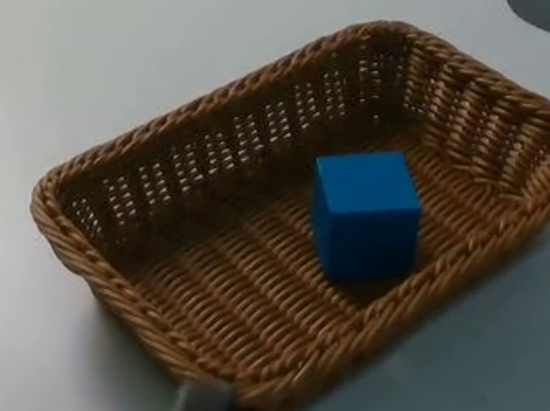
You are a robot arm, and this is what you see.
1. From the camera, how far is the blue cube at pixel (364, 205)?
Close to 53.6 cm.
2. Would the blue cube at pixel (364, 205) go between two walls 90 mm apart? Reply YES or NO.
YES.
